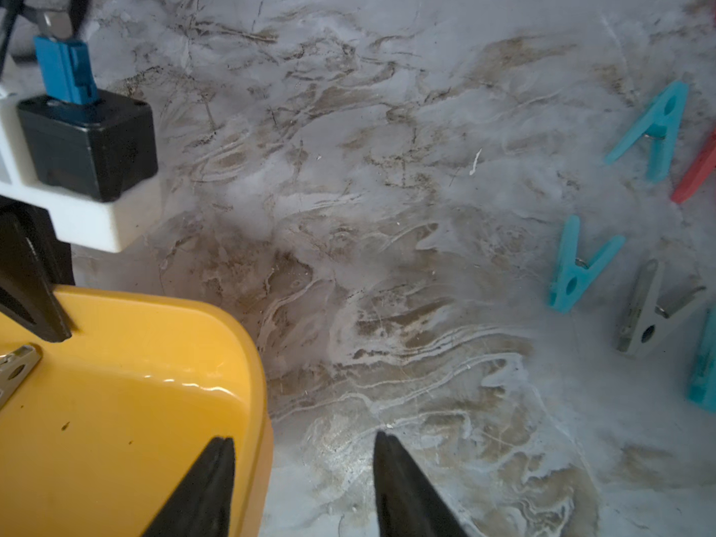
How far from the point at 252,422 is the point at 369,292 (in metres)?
0.14

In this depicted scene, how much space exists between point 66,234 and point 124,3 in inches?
11.23

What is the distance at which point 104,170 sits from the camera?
10.4cm

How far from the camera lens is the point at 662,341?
0.24 m

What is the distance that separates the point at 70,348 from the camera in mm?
187

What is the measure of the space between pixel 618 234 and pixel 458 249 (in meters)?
0.10

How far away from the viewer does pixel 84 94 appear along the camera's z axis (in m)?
0.11

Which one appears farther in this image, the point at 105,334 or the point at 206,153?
the point at 206,153

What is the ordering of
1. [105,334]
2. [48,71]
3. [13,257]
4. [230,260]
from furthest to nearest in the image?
[230,260] → [105,334] → [13,257] → [48,71]

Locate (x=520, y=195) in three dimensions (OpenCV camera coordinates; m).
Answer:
(0.106, -0.046, 0.247)

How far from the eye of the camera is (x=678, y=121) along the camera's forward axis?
0.23 metres

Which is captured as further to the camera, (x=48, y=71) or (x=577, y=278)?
(x=577, y=278)

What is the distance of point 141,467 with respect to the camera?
0.16m

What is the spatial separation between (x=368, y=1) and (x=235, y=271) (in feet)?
0.72

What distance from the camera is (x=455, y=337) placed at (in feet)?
0.80

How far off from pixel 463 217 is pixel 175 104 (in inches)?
9.79

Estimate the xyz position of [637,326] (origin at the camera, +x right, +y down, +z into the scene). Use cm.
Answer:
(15.9, 3.1, 22.8)

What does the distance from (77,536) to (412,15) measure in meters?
0.36

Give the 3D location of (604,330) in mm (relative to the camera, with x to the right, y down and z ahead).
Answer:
(150, 35, 240)

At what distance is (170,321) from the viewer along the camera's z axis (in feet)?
0.51

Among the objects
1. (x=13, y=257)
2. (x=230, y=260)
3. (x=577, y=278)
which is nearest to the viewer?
(x=13, y=257)

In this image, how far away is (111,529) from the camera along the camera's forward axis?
15.0cm

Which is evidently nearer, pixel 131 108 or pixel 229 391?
pixel 131 108
